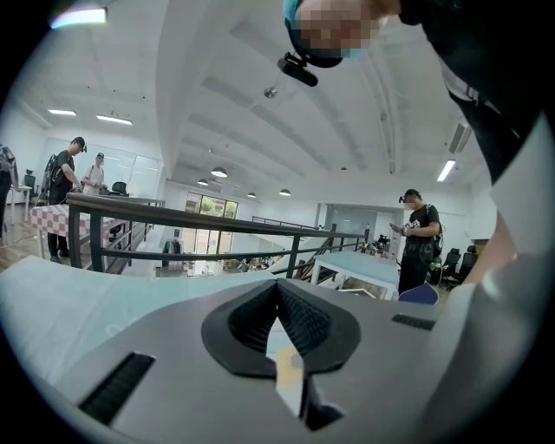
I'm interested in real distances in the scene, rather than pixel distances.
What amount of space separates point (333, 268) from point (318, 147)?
13.322 ft

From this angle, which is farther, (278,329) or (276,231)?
(276,231)

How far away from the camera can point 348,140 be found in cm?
308.3

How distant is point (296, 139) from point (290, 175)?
2460 mm

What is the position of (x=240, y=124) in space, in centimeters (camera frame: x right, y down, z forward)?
(-100.2, -265.2, 320.0)

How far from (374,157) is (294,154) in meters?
2.754

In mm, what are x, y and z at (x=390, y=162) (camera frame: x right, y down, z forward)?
(3514, -1673, 3051)

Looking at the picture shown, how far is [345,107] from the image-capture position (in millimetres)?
2076

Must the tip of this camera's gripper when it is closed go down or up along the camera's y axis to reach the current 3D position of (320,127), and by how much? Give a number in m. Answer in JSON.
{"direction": "up", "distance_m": 2.458}

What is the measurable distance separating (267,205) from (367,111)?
17.737 ft

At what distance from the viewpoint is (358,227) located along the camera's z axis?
187.50 inches

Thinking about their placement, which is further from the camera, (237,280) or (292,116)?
(292,116)

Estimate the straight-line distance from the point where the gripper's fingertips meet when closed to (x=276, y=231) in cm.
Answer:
89.1

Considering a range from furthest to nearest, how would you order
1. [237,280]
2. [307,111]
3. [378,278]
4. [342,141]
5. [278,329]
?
[342,141] → [307,111] → [378,278] → [237,280] → [278,329]

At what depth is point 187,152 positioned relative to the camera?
4.489 m

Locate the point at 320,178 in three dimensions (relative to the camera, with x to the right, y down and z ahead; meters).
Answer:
(1.929, -1.689, 5.351)

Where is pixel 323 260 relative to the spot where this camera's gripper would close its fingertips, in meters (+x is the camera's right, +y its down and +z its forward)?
(0.450, 0.369, 1.078)

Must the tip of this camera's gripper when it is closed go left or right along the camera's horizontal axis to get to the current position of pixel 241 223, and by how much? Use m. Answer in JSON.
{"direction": "left", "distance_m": 0.222}

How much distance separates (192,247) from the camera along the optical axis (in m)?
5.999

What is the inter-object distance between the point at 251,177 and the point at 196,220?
20.482 ft

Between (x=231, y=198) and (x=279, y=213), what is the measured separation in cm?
246.3

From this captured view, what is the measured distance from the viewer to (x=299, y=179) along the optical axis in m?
5.906

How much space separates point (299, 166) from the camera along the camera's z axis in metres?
5.273

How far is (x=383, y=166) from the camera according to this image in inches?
145.59

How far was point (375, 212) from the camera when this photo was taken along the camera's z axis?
4427 millimetres

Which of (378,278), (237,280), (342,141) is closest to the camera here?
(237,280)
